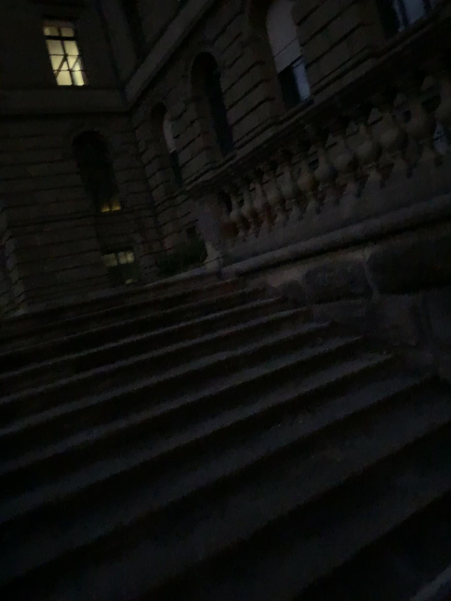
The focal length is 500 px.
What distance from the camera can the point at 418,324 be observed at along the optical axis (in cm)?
375

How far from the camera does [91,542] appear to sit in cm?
234

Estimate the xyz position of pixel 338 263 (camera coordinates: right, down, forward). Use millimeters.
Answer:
(988, -269, 4316)

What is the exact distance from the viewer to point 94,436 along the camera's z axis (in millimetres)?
3105

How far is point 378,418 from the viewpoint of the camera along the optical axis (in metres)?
3.31

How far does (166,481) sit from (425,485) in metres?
1.38

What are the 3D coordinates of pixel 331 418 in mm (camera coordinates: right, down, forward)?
(707, 820, 3293)

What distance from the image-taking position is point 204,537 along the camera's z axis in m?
2.36

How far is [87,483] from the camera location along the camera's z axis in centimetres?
271

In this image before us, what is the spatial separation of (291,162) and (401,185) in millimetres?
1436

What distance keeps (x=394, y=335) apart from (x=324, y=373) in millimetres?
672

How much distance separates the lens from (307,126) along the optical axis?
449cm

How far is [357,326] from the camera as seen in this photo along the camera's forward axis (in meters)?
4.21

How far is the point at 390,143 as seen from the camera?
3871 mm

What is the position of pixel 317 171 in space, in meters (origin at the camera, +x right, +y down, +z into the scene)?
(0.86, -1.14, 4.63)
